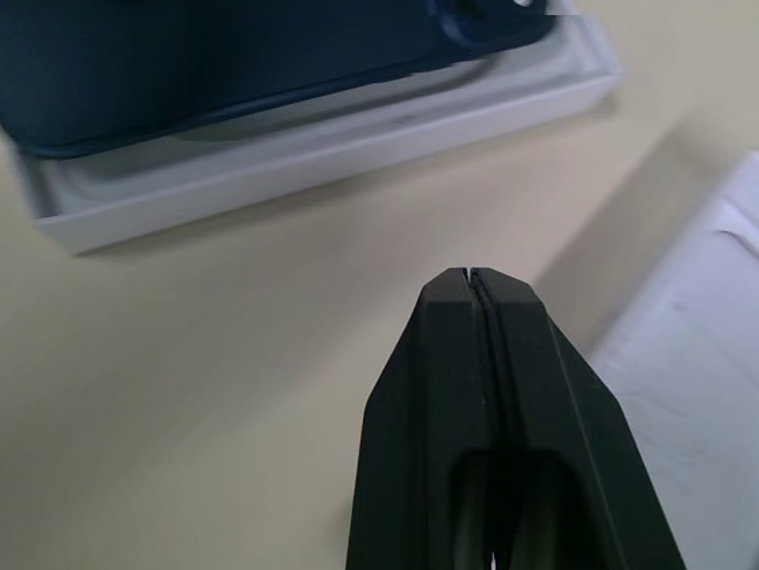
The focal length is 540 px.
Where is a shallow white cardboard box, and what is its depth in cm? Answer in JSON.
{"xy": [96, 201], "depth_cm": 13.9}
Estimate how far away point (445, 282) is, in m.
0.086
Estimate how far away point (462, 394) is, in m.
0.062
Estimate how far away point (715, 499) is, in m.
0.154
